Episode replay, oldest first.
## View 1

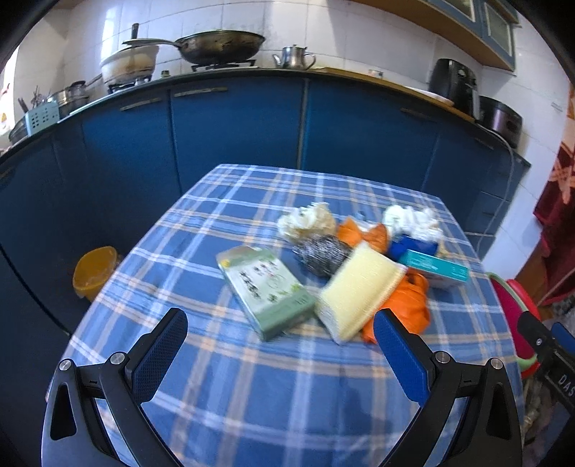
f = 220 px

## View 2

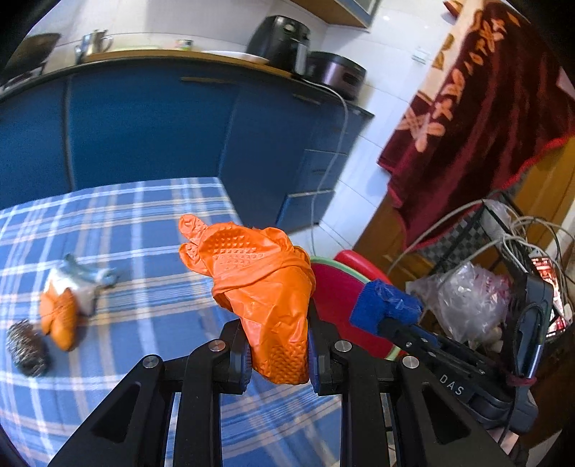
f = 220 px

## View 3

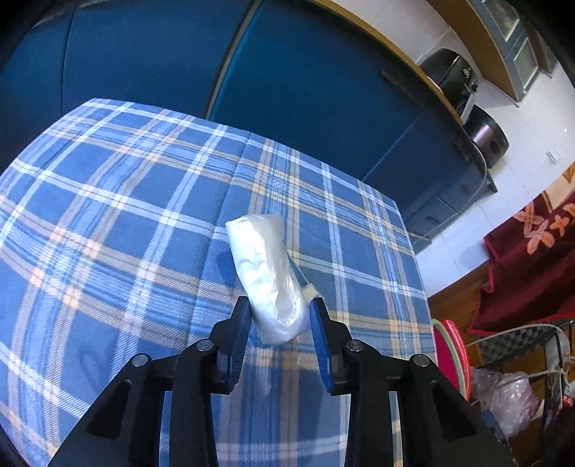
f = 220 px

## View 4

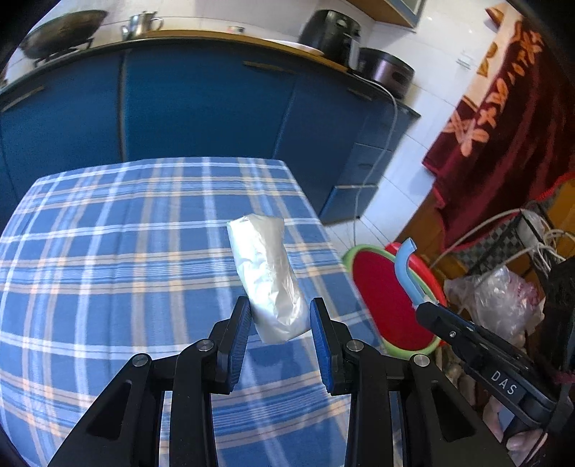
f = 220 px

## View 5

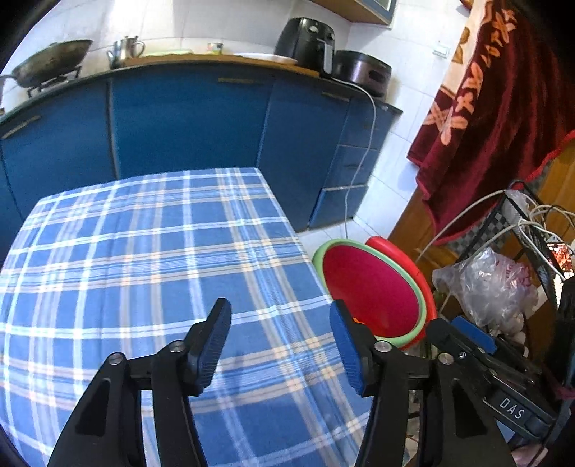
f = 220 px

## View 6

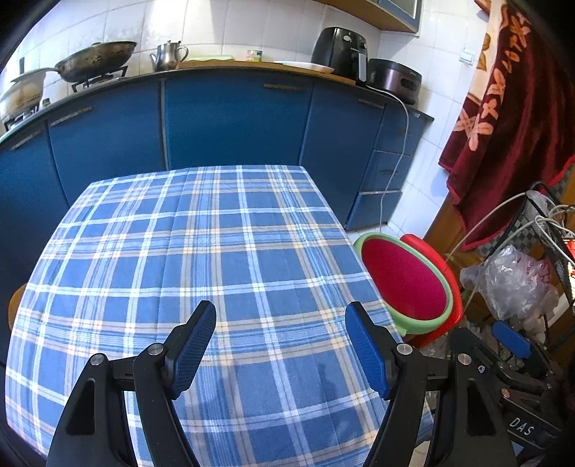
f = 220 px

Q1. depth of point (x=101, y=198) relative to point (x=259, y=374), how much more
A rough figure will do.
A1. about 6 inches

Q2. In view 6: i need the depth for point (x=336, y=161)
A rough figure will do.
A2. about 34 inches

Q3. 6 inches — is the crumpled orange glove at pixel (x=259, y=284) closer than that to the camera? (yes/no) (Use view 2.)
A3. yes

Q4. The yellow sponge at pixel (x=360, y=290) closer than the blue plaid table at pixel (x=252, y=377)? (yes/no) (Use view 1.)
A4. no

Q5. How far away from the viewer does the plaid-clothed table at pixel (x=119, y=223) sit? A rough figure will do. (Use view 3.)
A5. about 5 inches

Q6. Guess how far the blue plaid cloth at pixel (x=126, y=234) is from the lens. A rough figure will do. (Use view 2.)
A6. about 10 inches

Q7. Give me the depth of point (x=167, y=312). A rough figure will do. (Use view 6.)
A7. about 8 inches

